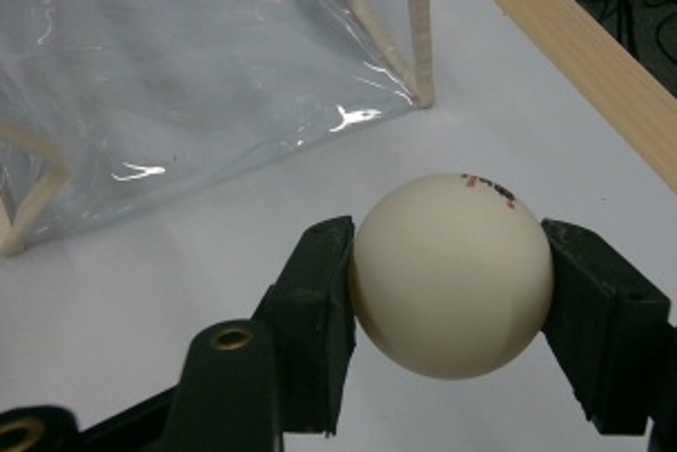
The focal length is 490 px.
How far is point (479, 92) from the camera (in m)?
0.329
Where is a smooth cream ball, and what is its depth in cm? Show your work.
Pixel: (450, 254)
Opposite edges: (350, 276), (551, 276)
Span in pixels = 551 - 350 = 201 px
True span ≈ 3.5 cm
Distance from the camera = focal length · true span / span in pixels = 490 · 3.5 / 201 = 8.5 cm
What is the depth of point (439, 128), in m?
0.308
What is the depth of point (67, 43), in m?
0.295
